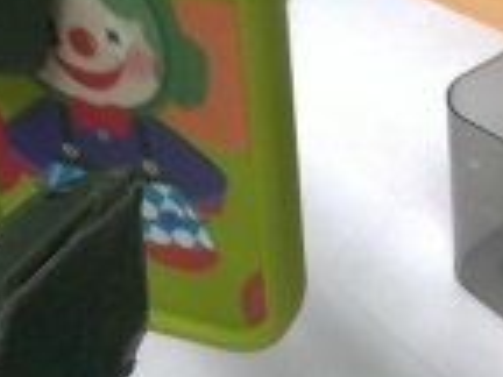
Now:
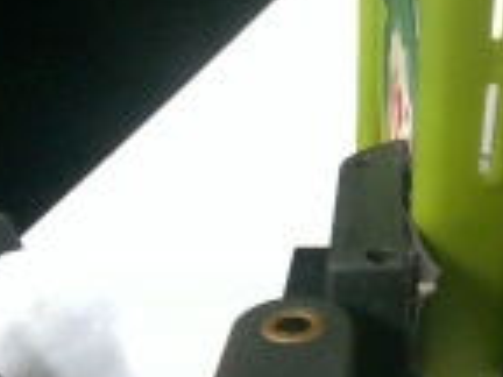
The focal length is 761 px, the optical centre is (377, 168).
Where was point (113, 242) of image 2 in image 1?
hidden
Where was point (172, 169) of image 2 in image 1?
hidden
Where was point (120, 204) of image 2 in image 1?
hidden
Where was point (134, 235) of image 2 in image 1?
hidden
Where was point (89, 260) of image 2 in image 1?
hidden
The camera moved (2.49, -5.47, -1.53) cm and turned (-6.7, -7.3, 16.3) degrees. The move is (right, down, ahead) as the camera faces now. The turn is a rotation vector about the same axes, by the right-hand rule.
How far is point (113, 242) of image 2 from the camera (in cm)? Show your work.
In image 1: hidden, so can't triangulate
Depth by eye ≈ 49.1 cm
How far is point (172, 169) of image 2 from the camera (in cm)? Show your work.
In image 1: hidden, so can't triangulate
Depth by eye ≈ 51.5 cm
